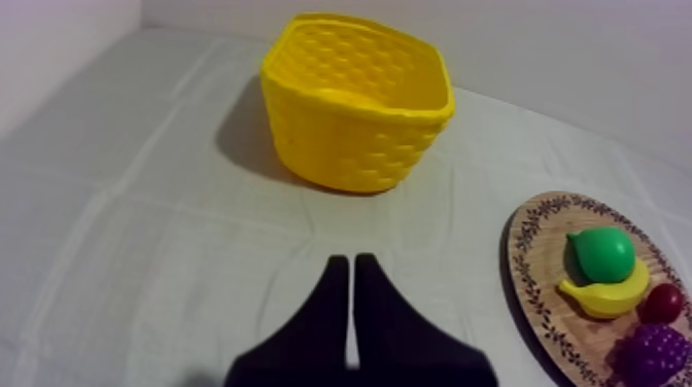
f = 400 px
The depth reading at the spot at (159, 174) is 0.38 m.
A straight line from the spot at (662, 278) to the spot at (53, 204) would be 0.74 m long.
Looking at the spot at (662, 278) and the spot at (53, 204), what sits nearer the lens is the spot at (53, 204).
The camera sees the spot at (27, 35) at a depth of 0.36 m.
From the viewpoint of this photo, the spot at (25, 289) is 0.25 m away.
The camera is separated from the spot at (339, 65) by 0.53 m.
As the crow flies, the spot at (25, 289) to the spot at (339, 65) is 0.46 m.
